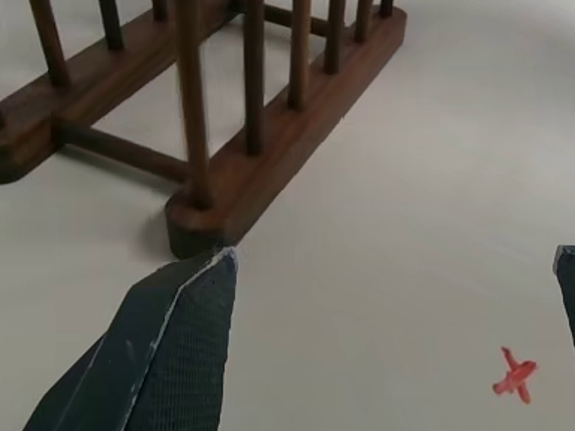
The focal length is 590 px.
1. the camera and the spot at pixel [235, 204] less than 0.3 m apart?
Yes
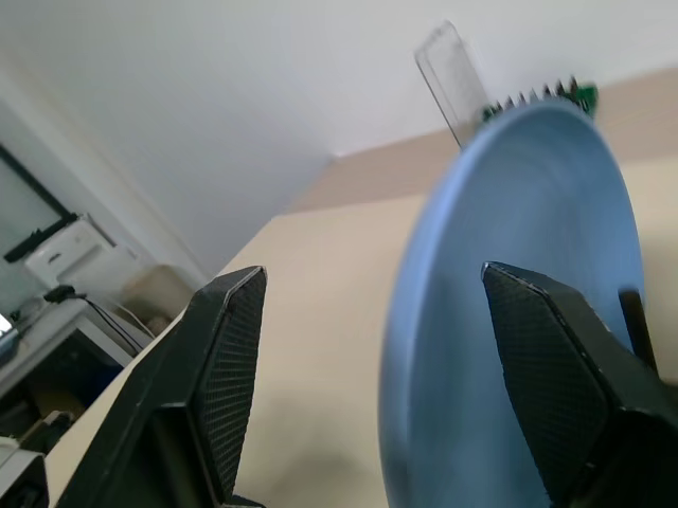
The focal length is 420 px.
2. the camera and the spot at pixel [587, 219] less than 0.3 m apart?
Yes
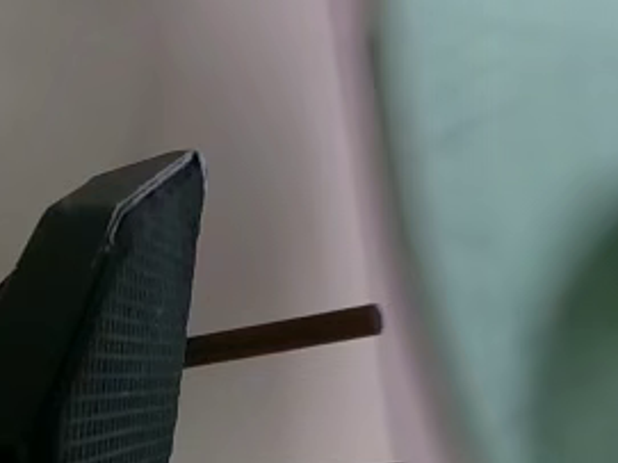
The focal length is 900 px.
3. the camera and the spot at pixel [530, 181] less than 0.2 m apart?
Yes
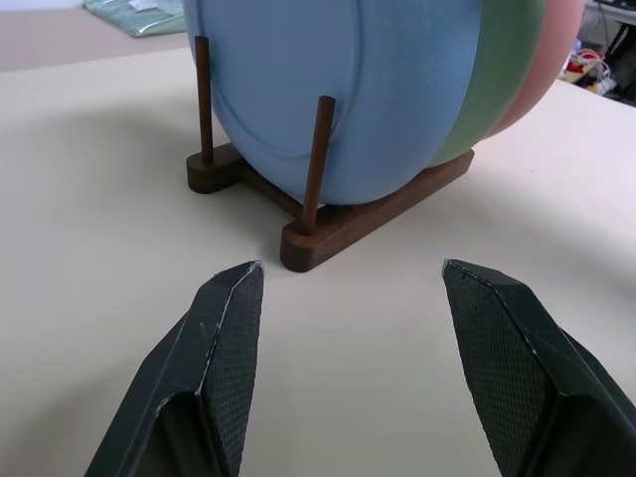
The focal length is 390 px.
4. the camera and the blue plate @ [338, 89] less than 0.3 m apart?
Yes
